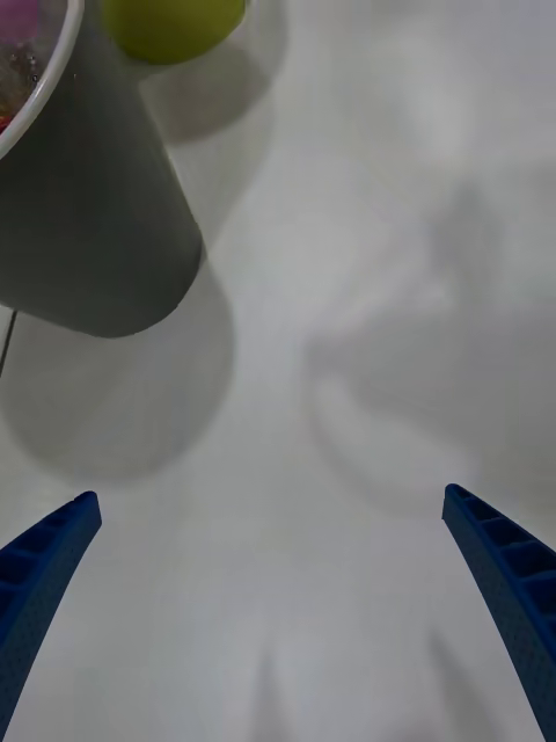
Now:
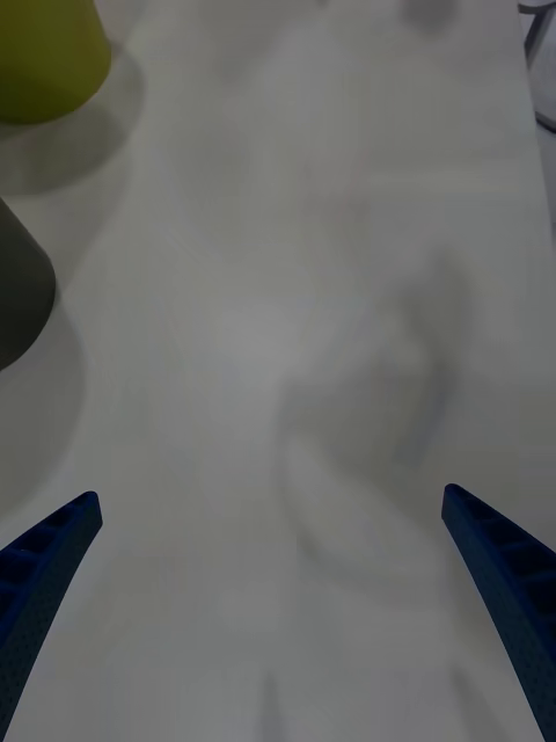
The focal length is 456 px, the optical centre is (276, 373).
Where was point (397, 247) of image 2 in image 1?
out of view
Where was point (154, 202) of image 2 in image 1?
[302, 159]
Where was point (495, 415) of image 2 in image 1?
out of view
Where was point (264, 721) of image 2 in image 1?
[411, 674]
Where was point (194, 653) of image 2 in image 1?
[344, 608]
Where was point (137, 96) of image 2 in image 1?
[280, 36]
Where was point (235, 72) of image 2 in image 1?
[391, 11]
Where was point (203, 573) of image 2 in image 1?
[354, 538]
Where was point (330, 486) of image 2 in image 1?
[483, 468]
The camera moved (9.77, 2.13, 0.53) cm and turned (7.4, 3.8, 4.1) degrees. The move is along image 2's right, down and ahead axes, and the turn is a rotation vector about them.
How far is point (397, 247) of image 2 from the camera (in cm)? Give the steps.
Same point in image 1: out of view, so can't triangulate
Depth by eye ≈ 38.0 cm
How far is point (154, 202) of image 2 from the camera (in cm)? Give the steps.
Same point in image 1: (302, 159)
Lens distortion: small
With the camera's turn undone = (302, 159) rotated by (-7.4, -3.8, -4.1) degrees = (259, 227)
Parallax in x = 259 − 154 = 105 px
Pixels from centre = 259 − 276 = -17 px
Depth = (focal length × move right − pixels from centre × move ahead) / parallax = (456 × 9.77 − (-17) × 0.53) / 105 = (4455.12 − (-9.01)) / 105 = 4464.13 / 105 = 42.5 cm
